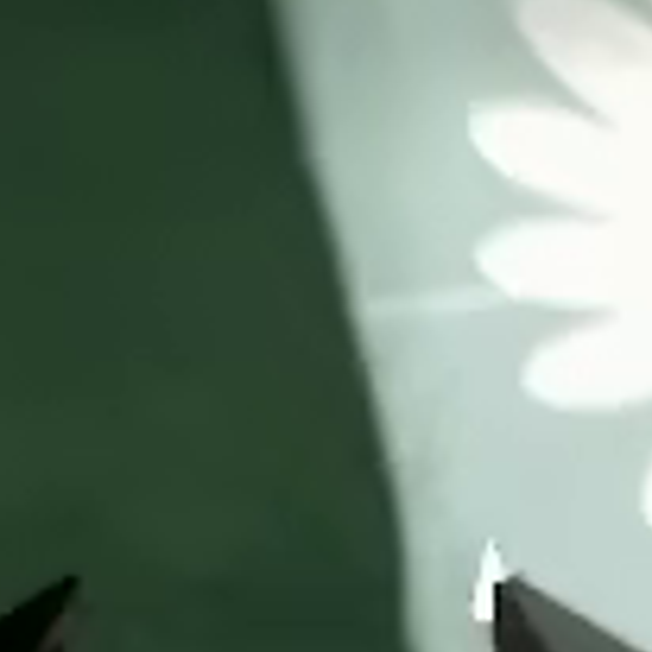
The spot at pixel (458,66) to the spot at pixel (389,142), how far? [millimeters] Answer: 17 millimeters
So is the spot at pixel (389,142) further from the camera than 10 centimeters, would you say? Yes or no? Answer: yes
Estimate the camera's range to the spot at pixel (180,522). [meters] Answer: 0.281 meters
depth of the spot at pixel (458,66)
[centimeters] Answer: 20.7 centimeters
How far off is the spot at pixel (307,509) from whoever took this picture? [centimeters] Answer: 26.3 centimeters
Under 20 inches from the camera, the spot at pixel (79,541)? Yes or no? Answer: yes
